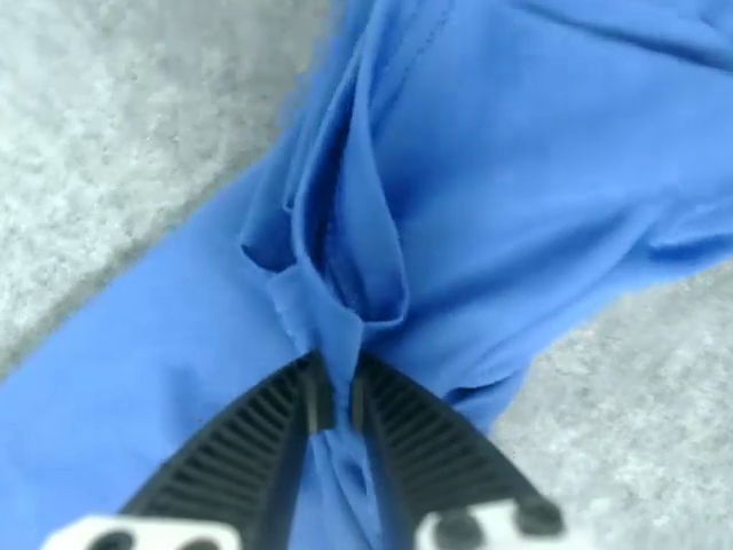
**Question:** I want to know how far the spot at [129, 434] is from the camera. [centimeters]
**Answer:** 15.6 centimeters.

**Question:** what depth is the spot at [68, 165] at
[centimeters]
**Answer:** 14.7 centimeters.

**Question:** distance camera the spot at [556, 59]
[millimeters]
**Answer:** 132 millimeters.

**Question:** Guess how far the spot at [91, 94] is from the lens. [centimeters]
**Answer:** 14.2 centimeters.

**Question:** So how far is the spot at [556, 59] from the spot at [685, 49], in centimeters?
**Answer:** 3.3 centimeters.

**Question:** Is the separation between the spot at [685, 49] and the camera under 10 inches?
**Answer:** Yes.

